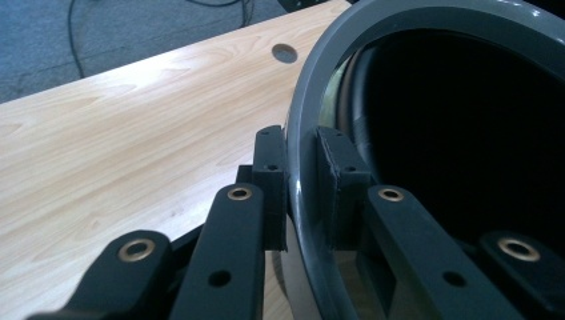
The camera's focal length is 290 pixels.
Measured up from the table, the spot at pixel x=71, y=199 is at 0.0 in.
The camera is 14.3 in above the table.
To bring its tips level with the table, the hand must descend 10.5 in.
